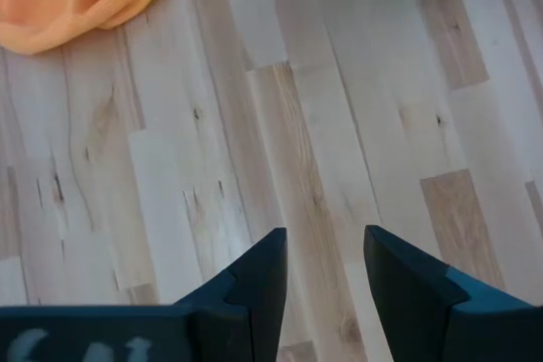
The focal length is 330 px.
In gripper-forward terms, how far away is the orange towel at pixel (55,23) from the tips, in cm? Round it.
25 cm or so.
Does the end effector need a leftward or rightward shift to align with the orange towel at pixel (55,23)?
I'd say left.
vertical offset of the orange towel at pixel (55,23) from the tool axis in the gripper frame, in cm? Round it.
Shift 10 cm up.
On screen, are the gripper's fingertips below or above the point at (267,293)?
In the image, the gripper's fingertips are above the point at (267,293).
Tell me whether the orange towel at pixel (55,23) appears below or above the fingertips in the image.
The orange towel at pixel (55,23) appears above the fingertips in the image.
